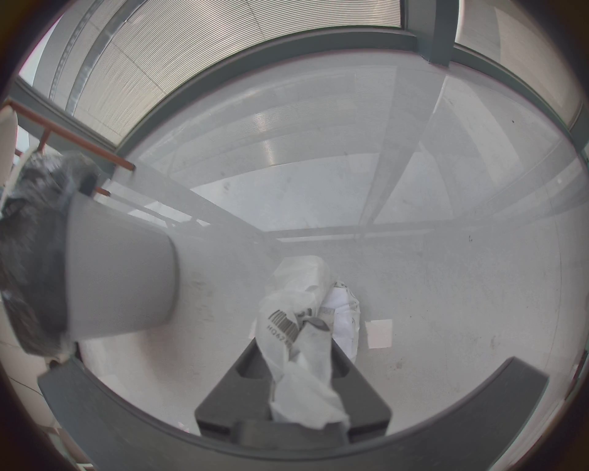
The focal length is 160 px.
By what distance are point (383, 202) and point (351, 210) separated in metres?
0.04

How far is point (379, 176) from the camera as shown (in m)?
0.17

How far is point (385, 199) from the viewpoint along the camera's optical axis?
162mm

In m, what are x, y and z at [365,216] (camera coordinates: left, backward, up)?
(-0.078, -0.165, 0.022)

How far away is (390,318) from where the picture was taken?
135mm

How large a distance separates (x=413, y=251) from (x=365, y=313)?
82mm

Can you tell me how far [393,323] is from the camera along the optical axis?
13.4cm

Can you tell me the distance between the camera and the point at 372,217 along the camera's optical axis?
0.533 feet

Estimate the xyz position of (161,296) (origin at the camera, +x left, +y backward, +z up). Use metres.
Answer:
(0.191, -0.180, -0.087)

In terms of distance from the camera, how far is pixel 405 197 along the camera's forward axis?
15.7 cm

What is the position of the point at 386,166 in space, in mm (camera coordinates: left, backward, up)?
(-113, -169, 85)

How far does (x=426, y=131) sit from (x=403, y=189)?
0.12 m

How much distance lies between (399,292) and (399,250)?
0.04 metres

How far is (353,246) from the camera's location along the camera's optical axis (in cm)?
16.2

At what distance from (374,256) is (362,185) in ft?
0.27

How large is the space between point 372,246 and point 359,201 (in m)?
0.05

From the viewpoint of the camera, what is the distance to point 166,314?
194mm

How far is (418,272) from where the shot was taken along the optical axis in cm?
13.7
